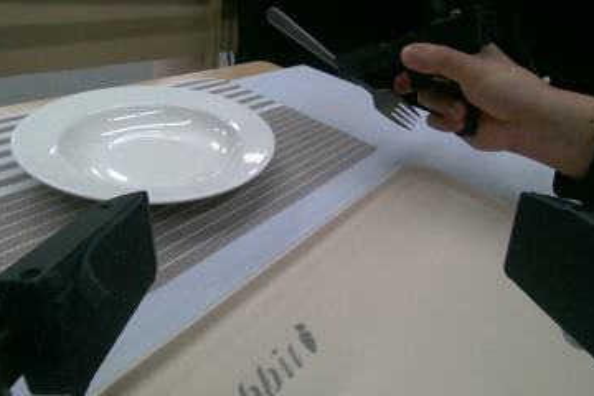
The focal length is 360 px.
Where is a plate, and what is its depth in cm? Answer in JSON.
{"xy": [169, 142], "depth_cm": 36.1}
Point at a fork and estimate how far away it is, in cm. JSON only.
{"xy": [390, 103], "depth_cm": 35.6}
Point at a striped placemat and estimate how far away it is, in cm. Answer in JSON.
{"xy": [4, 210], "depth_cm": 25.9}
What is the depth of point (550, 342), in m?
0.235
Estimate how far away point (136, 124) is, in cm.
36.4
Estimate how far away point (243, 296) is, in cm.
22.2
